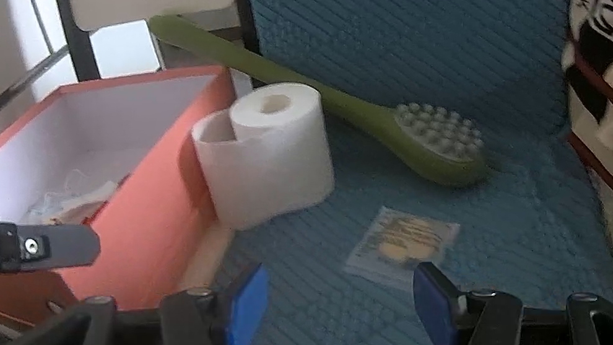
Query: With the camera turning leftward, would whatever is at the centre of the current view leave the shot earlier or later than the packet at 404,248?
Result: later
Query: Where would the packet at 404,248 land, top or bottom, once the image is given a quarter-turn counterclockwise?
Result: top
